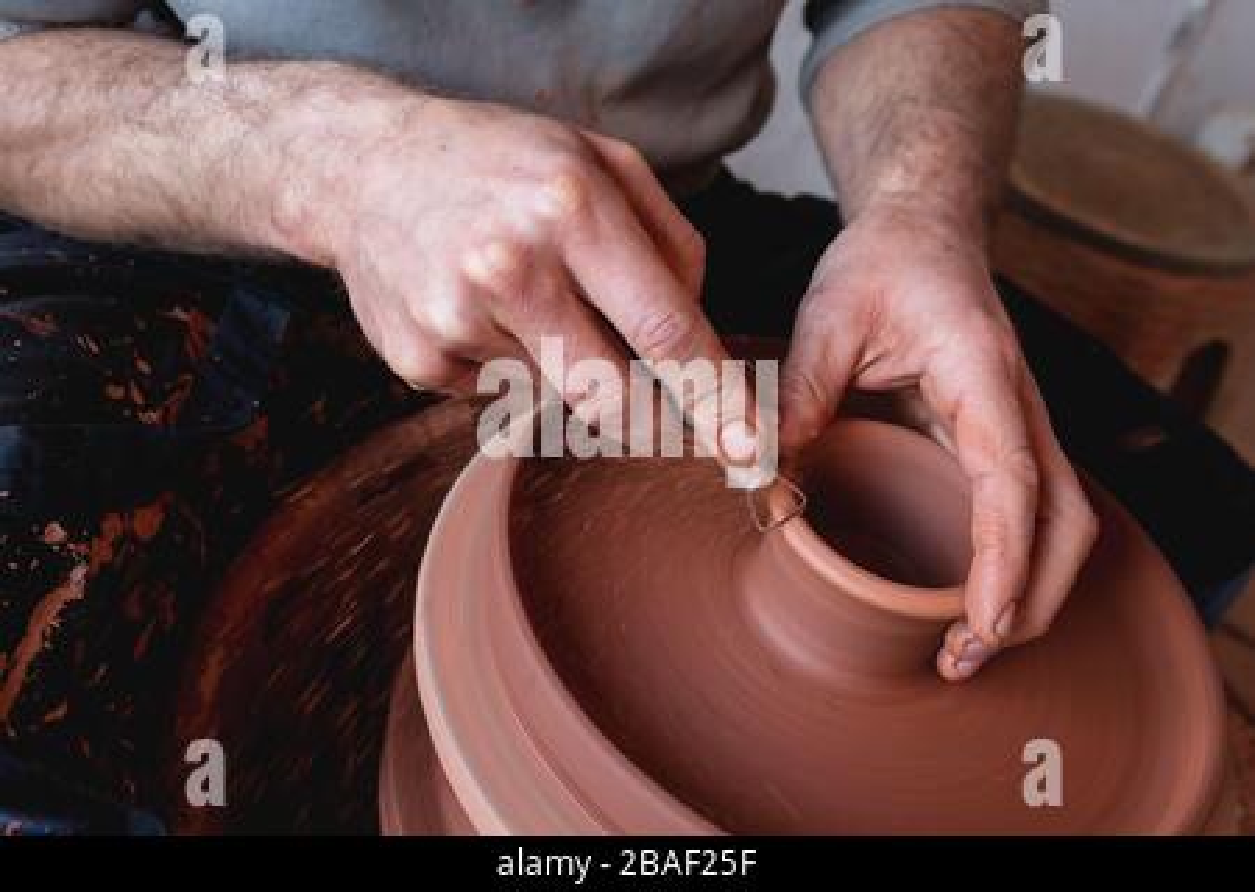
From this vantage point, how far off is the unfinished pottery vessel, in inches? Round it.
27 inches.

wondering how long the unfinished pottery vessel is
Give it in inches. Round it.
12 inches.

